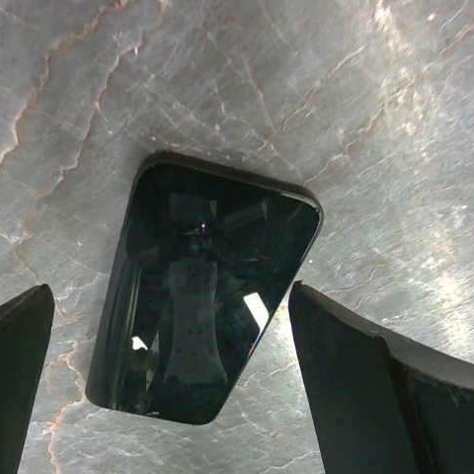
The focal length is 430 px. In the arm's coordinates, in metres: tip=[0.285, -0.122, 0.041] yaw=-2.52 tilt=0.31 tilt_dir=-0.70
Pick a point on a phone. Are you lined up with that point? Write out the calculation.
Phone: at (220, 224)
Where the gripper would land: (176, 255)
Error right in the picture: about 0.016 m
Error up in the picture: about 0.014 m
Picture right, in the arm's axes = (cos(yaw), sin(yaw)) = (cos(-2.52), sin(-2.52)) = (-0.813, -0.582)
Picture up, in the arm's axes = (-sin(yaw), cos(yaw)) = (0.582, -0.813)
Move = error right * picture right + error up * picture up = 0.016 * (-0.813, -0.582) + 0.014 * (0.582, -0.813) = (-0.005, -0.021) m
New position = tip + move = (0.285, -0.122) + (-0.005, -0.021) = (0.280, -0.143) m
Length of the move = sqrt((-0.005)^2 + (-0.021)^2) = 0.022 m
Lined up (within 0.02 m)? 0.022 >= 0.02, so no
